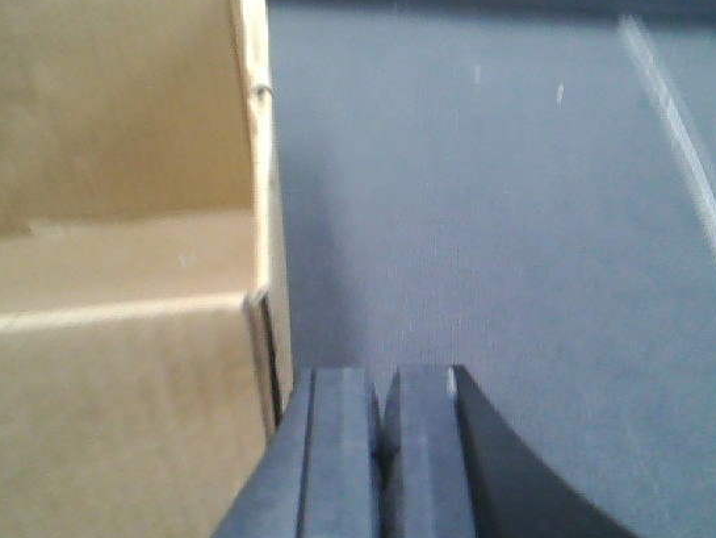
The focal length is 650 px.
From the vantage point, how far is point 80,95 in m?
0.438

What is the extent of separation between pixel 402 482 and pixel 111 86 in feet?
1.373

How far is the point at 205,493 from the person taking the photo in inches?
9.67

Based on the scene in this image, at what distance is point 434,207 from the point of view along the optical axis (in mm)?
549

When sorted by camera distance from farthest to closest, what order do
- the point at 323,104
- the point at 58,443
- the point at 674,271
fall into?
the point at 323,104, the point at 674,271, the point at 58,443

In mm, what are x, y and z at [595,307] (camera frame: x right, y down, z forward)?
(170, 27, 466)

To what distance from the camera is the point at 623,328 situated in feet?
1.480

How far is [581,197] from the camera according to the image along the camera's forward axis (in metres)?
0.560

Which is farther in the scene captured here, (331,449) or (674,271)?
(674,271)

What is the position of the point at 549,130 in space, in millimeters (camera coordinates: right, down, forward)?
(192, -138, 641)

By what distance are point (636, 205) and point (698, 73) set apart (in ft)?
0.938

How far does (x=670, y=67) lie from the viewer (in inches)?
29.08

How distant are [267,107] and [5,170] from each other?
0.273 metres

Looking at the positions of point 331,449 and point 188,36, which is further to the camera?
point 188,36

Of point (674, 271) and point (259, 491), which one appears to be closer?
point (259, 491)

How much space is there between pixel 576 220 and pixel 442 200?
11.2 centimetres

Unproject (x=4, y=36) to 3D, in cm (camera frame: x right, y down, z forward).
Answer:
(-21.9, -14.5, 40.6)

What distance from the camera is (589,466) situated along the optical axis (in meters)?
0.375

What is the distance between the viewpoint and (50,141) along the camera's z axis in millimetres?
456

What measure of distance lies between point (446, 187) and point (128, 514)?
1.300 ft

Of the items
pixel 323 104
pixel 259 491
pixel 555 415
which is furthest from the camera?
pixel 323 104

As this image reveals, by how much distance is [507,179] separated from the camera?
1.906 ft

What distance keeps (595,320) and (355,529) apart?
415 millimetres
